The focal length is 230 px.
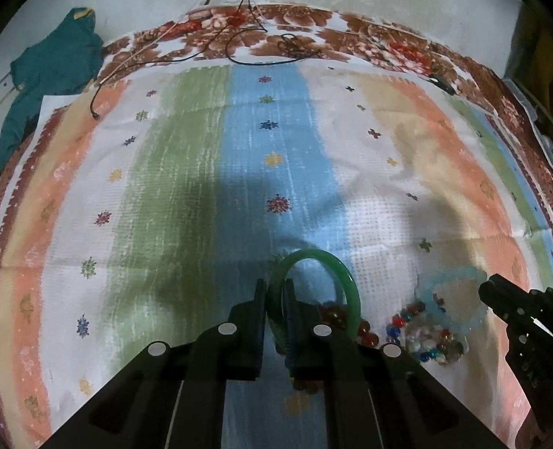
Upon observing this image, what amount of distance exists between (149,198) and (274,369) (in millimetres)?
196

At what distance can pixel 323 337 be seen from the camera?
69mm

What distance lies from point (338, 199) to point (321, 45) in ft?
1.54

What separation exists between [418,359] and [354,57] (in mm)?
584

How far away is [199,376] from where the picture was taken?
0.05m

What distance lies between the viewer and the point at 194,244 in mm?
185

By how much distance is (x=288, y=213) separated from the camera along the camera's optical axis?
20.2 centimetres

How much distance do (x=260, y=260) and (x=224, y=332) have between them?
11.2cm

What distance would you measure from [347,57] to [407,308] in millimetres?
527

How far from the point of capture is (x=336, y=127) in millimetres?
265

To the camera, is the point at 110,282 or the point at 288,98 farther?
the point at 288,98

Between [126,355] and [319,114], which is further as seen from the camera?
[319,114]

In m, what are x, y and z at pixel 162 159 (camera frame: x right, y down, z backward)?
(-0.131, -0.076, -0.229)

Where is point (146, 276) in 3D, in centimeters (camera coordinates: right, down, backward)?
(-11.1, 4.4, -16.6)

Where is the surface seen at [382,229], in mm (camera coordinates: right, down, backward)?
(99, 4, -194)

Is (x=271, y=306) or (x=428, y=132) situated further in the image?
(x=428, y=132)

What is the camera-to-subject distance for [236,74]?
0.33 m

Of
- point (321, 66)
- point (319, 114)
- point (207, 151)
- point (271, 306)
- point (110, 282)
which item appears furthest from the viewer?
point (321, 66)

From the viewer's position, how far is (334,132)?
0.853 ft

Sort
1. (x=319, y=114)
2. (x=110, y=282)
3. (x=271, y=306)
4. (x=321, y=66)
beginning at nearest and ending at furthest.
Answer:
(x=271, y=306) → (x=110, y=282) → (x=319, y=114) → (x=321, y=66)

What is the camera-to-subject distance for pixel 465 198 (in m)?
0.22

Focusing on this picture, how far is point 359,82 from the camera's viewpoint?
0.34 meters

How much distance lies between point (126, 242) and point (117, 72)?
507 mm
